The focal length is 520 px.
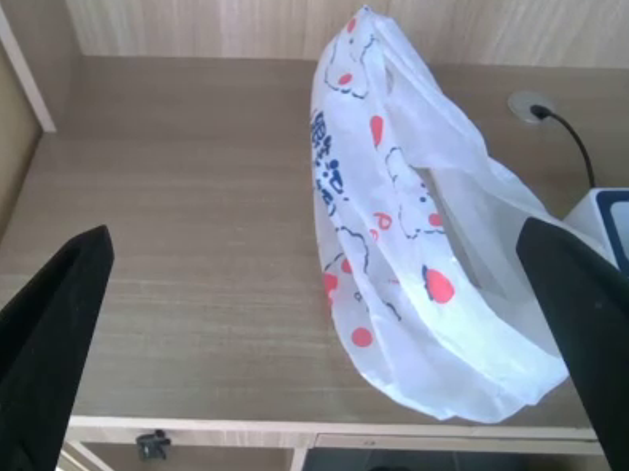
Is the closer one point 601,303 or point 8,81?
point 601,303

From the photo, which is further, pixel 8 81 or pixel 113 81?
pixel 113 81

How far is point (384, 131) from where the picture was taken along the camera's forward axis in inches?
16.68

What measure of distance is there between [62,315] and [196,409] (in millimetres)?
349

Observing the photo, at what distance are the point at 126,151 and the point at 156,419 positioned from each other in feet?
1.008

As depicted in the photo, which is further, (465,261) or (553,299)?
(465,261)

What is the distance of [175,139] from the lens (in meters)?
0.600

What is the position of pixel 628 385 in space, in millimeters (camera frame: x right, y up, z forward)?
(52, -25, 92)

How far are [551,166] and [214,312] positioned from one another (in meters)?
0.412

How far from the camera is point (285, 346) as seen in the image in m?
0.458

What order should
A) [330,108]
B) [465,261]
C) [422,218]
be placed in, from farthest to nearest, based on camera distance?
1. [465,261]
2. [330,108]
3. [422,218]

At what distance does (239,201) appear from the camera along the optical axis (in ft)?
1.814

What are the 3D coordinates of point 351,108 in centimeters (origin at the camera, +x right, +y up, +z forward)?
(2.9, 10.7, 46.4)

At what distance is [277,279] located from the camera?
0.499 m

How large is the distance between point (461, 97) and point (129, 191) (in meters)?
0.415

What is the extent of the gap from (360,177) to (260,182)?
164mm

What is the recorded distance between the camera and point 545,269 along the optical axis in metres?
0.116

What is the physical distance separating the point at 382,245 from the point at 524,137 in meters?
0.321

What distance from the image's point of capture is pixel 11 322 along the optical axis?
3.37 inches

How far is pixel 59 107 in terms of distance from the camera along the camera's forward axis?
598mm

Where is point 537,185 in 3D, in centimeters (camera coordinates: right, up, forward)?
(23.9, 5.3, 60.5)

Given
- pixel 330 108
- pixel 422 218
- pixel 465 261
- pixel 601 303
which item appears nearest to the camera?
pixel 601 303

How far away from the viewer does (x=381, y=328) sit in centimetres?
41.7
